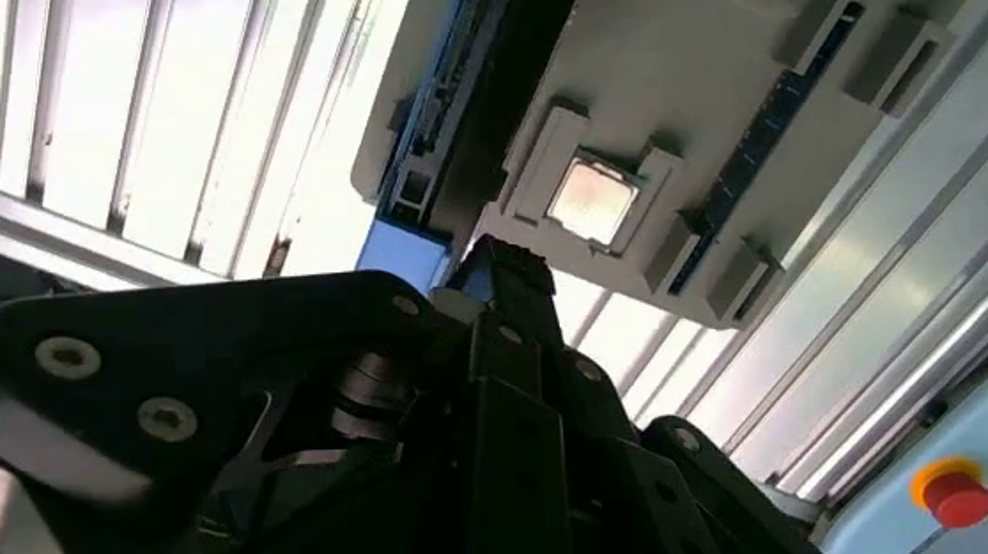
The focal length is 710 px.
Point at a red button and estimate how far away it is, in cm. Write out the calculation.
Pixel: (958, 501)
Opposite edges: (937, 519), (975, 482)
Size in the image = √((975 - 937)² + (519 - 482)²) = 53 px
True size ≈ 2.7 cm
Distance = focal length × true size / size in the image = 710 × 2.7 / 53 = 36.2 cm
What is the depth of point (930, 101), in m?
0.308
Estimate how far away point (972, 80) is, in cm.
30.3
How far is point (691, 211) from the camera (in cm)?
32.6
